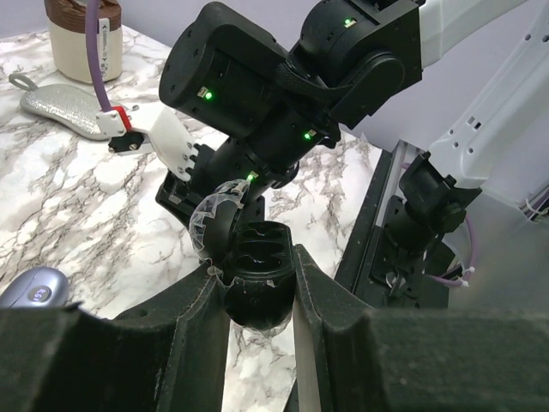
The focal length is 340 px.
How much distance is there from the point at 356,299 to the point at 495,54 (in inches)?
26.63

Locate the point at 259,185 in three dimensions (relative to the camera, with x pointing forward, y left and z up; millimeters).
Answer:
(285, 15, 20)

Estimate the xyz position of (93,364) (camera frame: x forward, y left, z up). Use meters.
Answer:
(0.041, 0.023, -0.019)

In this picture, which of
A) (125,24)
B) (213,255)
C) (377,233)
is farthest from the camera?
(125,24)

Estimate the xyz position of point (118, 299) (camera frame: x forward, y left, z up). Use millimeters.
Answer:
(343, 162, -92)

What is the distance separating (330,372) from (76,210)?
0.43 meters

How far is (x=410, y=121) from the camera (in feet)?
2.30

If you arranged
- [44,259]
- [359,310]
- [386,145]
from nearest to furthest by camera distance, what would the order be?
[359,310] → [44,259] → [386,145]

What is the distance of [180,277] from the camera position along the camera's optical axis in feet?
1.25

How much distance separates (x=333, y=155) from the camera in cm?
63.7

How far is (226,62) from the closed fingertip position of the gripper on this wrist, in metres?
0.12

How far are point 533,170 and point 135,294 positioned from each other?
0.73 metres

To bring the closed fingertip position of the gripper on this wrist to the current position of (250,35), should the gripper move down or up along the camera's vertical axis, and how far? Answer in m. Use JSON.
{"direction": "up", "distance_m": 0.121}

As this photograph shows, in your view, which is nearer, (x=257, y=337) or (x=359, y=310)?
(x=359, y=310)

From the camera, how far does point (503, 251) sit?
1.883ft

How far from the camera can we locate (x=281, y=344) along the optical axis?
35.9 centimetres

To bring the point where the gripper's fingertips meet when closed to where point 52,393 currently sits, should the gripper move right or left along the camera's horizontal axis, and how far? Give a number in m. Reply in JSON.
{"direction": "left", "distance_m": 0.017}

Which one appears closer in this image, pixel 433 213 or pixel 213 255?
pixel 213 255

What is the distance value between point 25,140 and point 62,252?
0.20 metres

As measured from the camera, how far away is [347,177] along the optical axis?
0.60 metres

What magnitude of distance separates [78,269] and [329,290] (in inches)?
13.66

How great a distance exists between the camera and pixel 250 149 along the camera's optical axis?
10.33 inches

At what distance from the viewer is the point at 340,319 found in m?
0.07

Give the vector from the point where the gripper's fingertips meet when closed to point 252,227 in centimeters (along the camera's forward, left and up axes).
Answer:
(-1.7, 0.3, 1.2)

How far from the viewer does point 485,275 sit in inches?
20.46

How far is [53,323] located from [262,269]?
0.243 ft

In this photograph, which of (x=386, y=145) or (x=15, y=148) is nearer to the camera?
(x=15, y=148)
